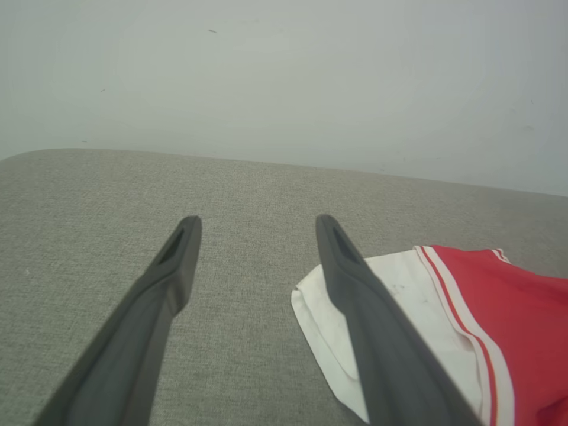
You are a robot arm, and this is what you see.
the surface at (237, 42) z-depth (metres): 0.487
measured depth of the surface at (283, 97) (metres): 0.543
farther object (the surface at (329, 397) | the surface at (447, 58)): surface at (447, 58)
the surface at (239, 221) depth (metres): 0.296
